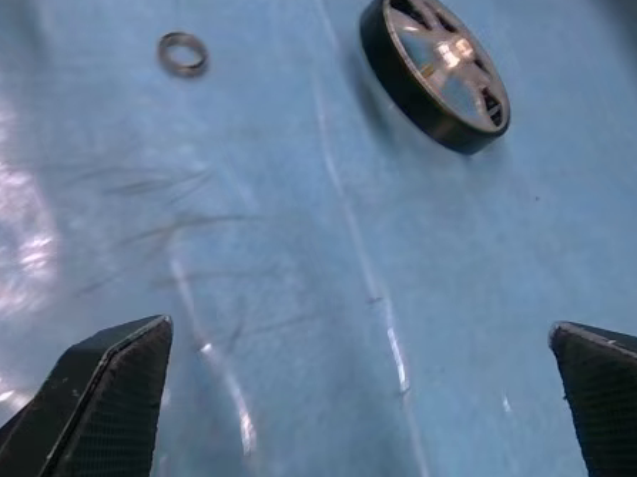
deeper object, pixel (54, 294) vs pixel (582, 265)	Pixel (582, 265).
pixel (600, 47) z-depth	0.366 metres.
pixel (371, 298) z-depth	0.216 metres.
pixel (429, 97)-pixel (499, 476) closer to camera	Pixel (499, 476).
